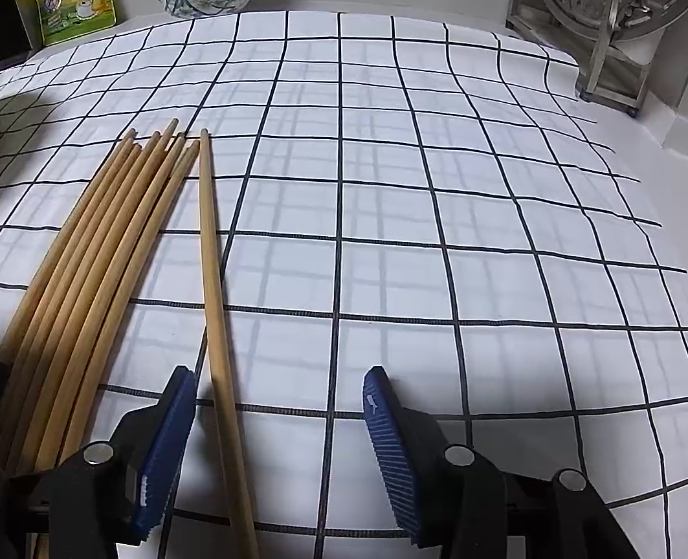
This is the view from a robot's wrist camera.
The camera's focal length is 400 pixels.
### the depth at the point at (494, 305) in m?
0.157 m

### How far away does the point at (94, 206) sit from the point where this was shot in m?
0.171 m

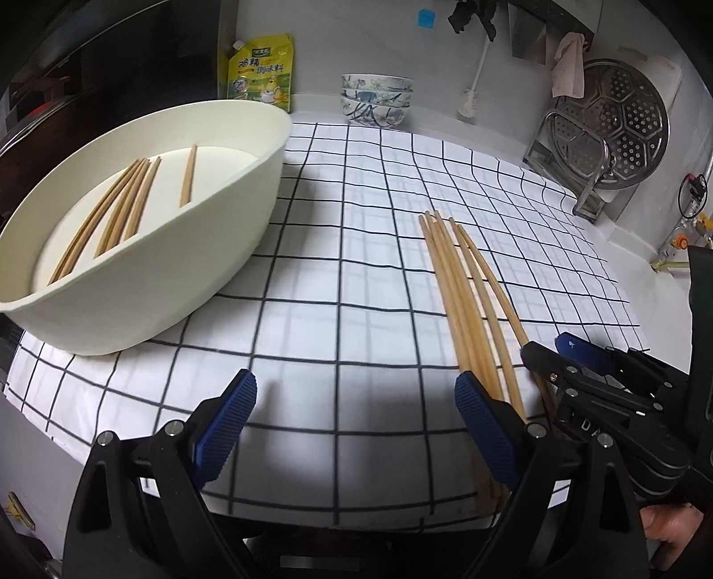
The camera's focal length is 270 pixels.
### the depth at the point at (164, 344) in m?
0.133 m

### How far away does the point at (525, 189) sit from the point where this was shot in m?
0.355 m

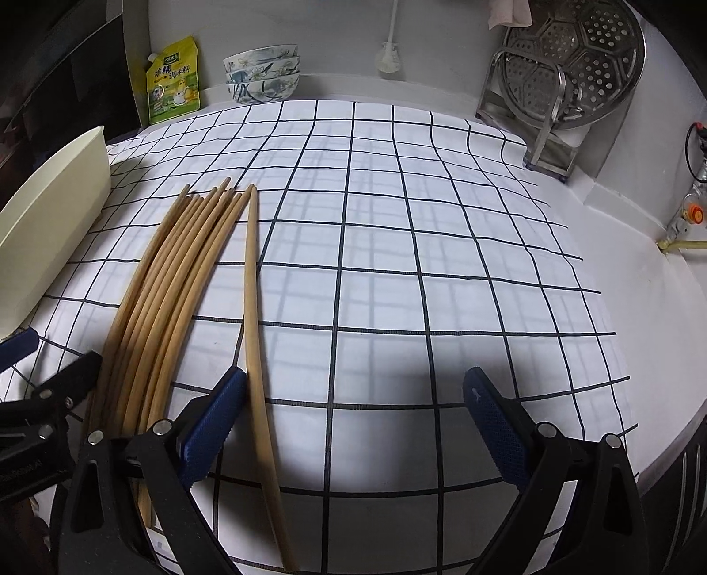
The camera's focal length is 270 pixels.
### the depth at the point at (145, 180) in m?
0.210 m

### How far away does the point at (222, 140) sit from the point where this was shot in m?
0.253 m

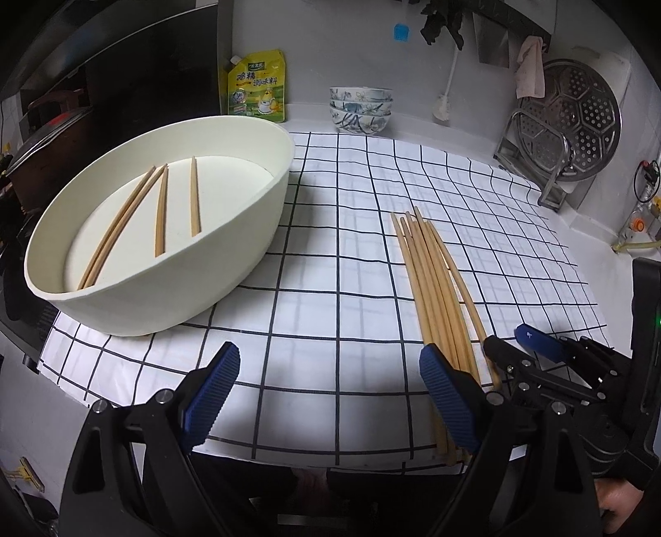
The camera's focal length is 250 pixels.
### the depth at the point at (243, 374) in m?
0.149 m

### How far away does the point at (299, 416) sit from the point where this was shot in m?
0.135 m

